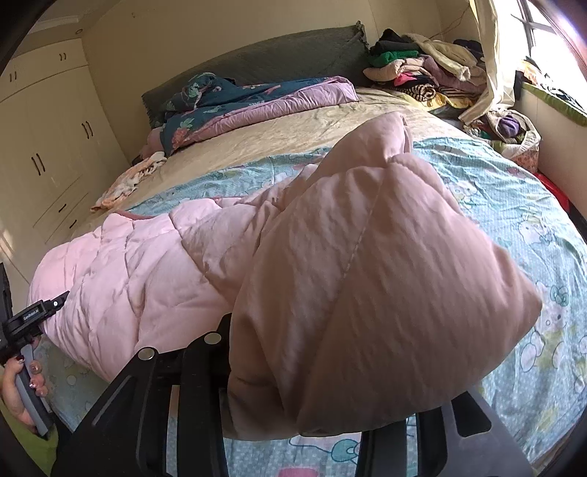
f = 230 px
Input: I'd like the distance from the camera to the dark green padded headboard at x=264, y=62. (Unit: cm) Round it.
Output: Roughly 144 cm.
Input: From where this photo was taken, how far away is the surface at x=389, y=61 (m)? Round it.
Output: 1.07 m from the camera.
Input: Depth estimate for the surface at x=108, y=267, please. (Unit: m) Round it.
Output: Its depth is about 0.18 m.
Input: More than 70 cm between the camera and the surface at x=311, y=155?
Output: No.
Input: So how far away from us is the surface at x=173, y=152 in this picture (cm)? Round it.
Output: Somewhere near 125 cm.
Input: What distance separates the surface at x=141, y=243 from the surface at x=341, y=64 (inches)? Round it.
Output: I'd say 78 in.
